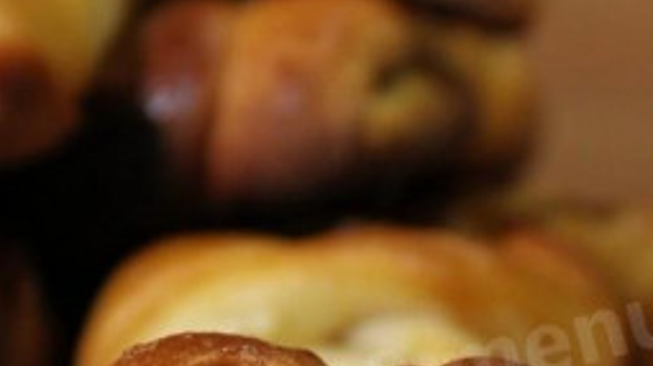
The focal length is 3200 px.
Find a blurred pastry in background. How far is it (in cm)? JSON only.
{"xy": [372, 303], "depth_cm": 55.0}
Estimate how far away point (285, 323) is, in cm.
54.2
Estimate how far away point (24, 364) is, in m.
0.573
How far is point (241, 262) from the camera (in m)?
0.554
